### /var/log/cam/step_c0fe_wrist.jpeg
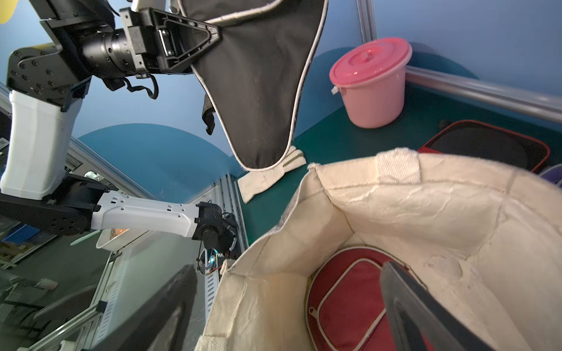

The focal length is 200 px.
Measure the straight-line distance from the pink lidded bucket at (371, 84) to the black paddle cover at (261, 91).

39.6 centimetres

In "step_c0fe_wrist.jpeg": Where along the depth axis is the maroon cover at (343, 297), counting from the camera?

36.2 centimetres

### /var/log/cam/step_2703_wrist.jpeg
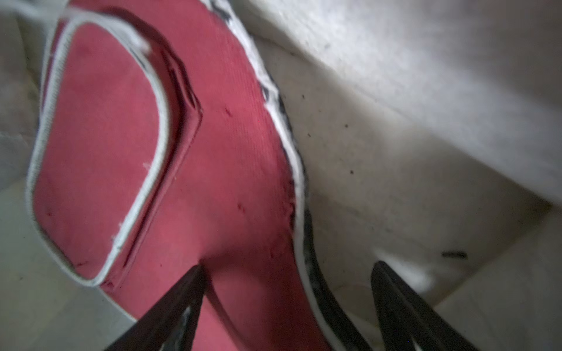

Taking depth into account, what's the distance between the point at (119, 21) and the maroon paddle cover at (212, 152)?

6.5 centimetres

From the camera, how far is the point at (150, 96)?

8.8 centimetres

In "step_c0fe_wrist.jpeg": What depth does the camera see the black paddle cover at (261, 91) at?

24.9 centimetres

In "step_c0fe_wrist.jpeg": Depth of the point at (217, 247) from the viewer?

52.1 centimetres

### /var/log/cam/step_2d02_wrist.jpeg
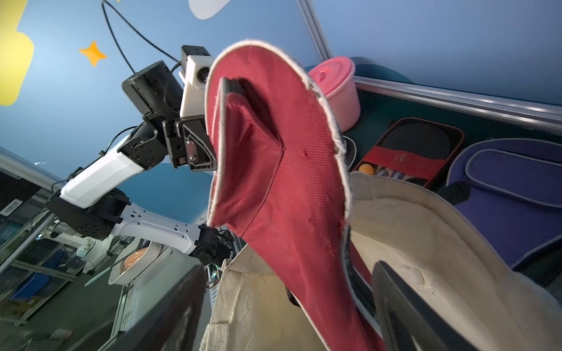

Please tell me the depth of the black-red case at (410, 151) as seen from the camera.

51.1 centimetres

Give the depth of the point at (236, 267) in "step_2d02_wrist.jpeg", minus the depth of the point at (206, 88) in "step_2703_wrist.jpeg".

23.7 centimetres

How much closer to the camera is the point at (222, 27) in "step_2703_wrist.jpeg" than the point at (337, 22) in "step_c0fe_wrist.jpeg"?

61.3 centimetres

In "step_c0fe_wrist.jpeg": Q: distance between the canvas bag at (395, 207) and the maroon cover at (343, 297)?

22.3 centimetres

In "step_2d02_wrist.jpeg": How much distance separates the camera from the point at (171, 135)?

32.2 centimetres

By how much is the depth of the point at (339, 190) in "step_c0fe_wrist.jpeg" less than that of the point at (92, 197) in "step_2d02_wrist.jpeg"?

15.1 centimetres

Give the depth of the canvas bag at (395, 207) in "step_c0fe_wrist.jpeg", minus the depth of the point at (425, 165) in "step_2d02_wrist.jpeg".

-23.8 centimetres

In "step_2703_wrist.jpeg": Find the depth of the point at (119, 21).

8.5 centimetres

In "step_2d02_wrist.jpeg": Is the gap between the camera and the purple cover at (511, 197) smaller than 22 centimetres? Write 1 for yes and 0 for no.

0

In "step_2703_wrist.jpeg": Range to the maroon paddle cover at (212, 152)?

9.4 centimetres

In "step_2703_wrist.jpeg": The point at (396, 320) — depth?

7.5 centimetres

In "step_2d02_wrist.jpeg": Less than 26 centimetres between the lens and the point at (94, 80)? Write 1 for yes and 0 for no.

0

